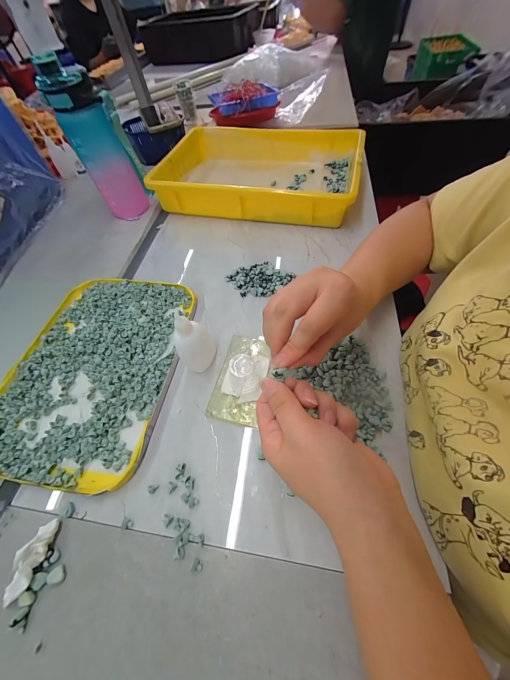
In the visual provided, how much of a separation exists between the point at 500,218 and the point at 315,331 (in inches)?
8.41

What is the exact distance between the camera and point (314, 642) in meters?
0.180

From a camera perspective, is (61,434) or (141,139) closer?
(61,434)

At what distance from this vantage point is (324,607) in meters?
0.189

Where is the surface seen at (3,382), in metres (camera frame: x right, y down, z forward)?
(-0.310, 0.053, 0.304)

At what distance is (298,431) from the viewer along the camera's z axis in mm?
159

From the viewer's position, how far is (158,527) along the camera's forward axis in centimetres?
22.4

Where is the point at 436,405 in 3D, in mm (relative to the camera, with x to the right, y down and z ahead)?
(152, 55, 207)

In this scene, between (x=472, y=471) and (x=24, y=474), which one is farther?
(x=24, y=474)

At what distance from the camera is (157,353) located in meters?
0.306

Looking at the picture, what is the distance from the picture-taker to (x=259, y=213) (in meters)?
0.434

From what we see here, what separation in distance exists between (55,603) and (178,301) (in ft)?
1.050

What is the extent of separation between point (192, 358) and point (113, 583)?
20.3 centimetres

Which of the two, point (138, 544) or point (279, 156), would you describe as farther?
point (279, 156)

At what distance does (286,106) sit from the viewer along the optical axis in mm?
714

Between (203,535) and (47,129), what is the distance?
94.0cm

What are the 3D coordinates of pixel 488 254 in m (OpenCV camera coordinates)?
(0.214, -0.078, 0.225)

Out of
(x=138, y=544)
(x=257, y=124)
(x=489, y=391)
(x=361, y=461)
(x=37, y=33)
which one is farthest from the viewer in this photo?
(x=257, y=124)

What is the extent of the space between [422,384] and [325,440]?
0.430 feet

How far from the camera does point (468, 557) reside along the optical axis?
6.67 inches

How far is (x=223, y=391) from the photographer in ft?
0.924

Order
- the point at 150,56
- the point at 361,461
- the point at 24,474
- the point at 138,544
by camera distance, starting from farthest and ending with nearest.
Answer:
the point at 150,56, the point at 24,474, the point at 138,544, the point at 361,461

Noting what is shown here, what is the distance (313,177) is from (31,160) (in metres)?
0.584
